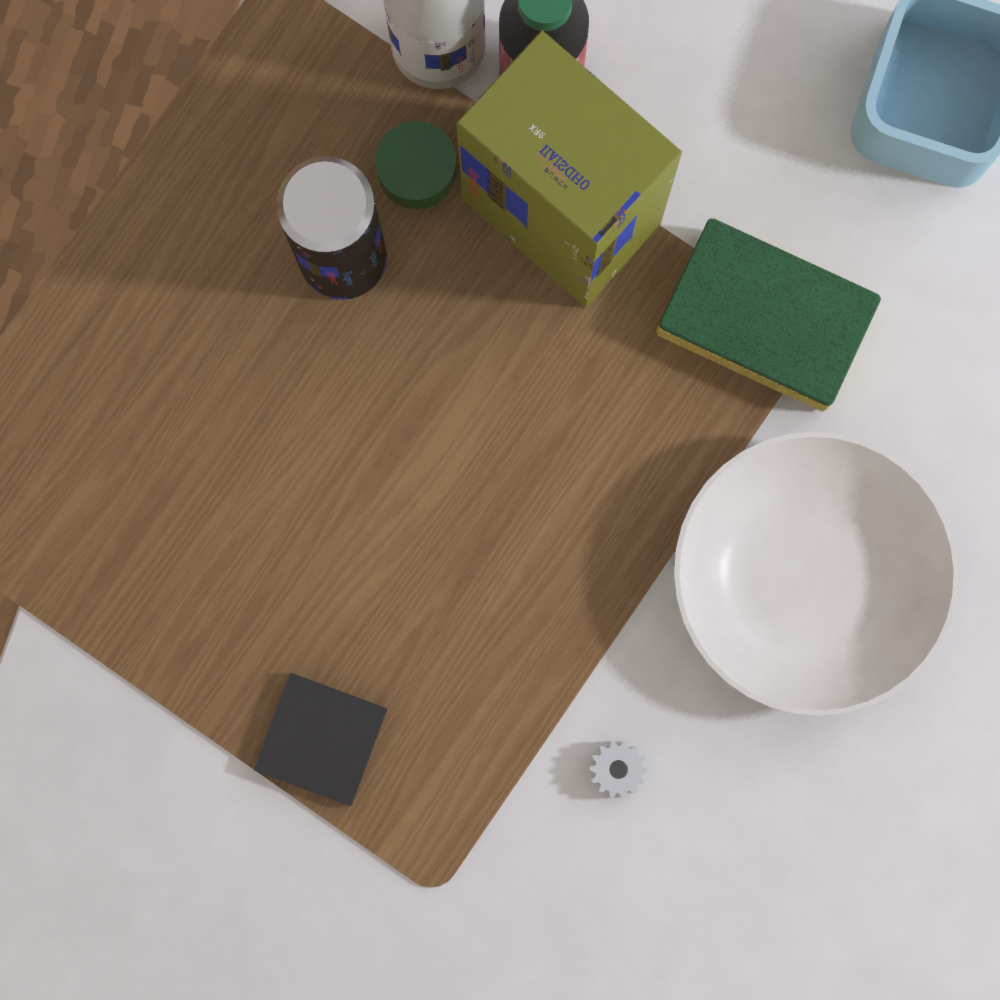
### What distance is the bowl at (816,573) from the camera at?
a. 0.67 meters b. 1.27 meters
b

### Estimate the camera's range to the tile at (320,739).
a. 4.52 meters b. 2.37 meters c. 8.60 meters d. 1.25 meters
d

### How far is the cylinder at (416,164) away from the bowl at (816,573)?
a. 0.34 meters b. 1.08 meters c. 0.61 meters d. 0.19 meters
a

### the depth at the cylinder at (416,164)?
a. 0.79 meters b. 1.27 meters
b

